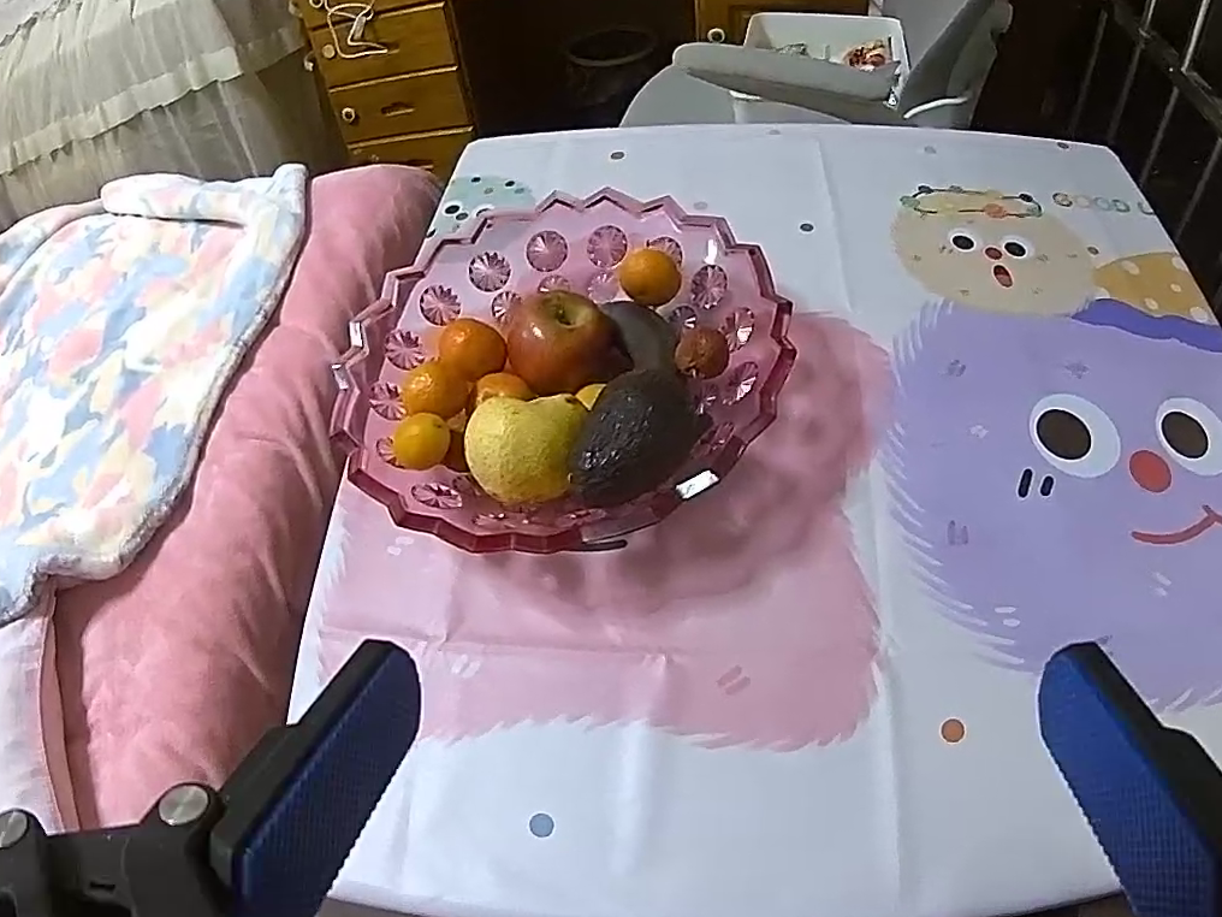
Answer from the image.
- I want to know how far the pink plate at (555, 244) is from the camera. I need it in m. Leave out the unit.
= 0.507
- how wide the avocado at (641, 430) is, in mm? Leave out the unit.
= 55
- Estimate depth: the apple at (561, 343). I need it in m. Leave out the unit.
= 0.437
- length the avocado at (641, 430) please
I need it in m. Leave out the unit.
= 0.078
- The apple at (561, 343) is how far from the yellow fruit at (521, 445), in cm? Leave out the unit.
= 8.7
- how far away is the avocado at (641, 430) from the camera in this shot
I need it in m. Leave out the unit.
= 0.370
